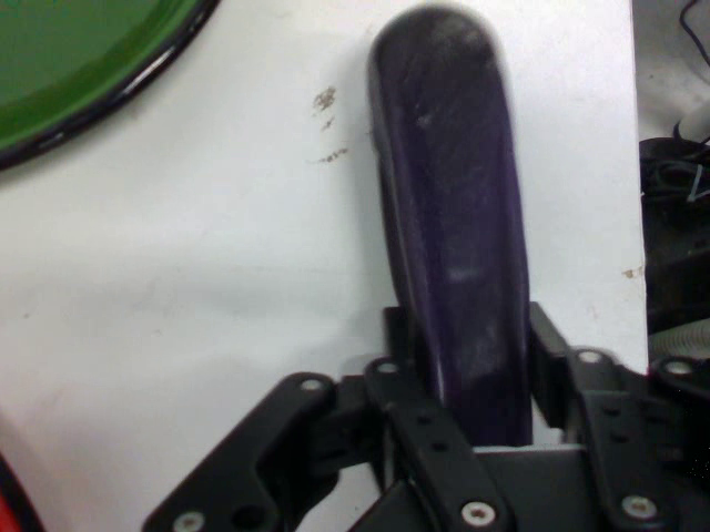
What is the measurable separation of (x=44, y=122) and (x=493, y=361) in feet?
0.46

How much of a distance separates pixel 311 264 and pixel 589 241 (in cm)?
9.0

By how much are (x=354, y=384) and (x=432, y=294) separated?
3.2 centimetres

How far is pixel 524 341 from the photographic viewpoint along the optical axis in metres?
0.17

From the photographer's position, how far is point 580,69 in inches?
8.99

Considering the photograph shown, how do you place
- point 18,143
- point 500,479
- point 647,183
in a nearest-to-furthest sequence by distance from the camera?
point 500,479 < point 18,143 < point 647,183

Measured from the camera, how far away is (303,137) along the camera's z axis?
0.718 feet

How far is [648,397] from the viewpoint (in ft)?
0.47

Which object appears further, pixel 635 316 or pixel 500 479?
pixel 635 316

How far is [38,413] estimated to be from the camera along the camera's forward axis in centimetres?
19.9

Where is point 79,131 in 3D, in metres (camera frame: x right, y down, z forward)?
(-0.079, -0.039, 0.194)

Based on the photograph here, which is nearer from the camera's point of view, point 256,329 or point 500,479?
point 500,479

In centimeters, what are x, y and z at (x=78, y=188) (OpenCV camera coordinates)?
(-8.7, -2.4, 21.2)

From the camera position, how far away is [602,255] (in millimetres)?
217

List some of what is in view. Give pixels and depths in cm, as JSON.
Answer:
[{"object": "eggplant", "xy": [459, 277], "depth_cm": 17.0}]

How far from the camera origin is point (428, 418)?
12.1cm

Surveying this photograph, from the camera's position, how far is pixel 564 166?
0.727 ft

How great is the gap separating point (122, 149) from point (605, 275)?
0.16 m
